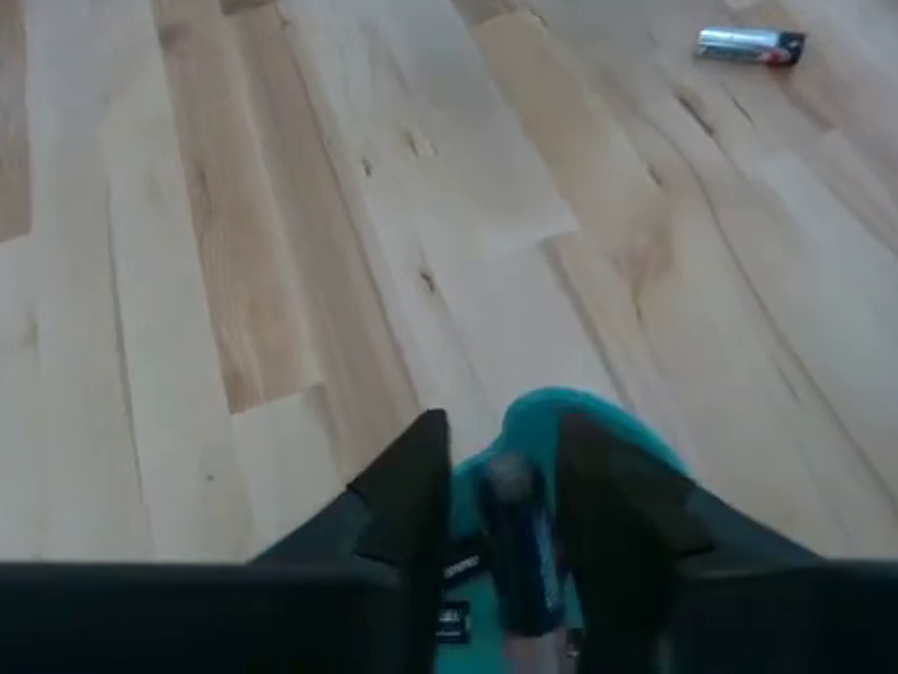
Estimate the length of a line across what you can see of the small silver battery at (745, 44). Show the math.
True span ≈ 5.0 cm
Edge pixels: (697, 39), (803, 51)
Span in pixels = √((803 - 697)² + (51 - 39)²) = 107 px
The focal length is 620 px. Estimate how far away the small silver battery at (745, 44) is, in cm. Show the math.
Depth = focal length · true span / span in pixels = 620 · 5.0 / 107 = 29.0 cm
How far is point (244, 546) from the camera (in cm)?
24.3
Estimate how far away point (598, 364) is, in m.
0.254
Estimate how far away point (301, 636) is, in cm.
3.5
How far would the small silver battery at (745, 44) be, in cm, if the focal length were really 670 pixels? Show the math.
Depth = focal length · true span / span in pixels = 670 · 5.0 / 107 = 31.3 cm
